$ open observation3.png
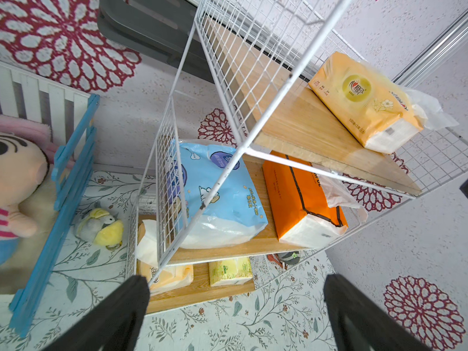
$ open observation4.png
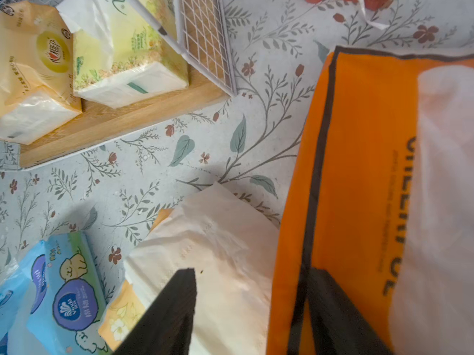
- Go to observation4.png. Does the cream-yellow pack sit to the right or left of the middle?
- Left.
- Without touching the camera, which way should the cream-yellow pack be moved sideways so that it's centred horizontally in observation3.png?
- Left.
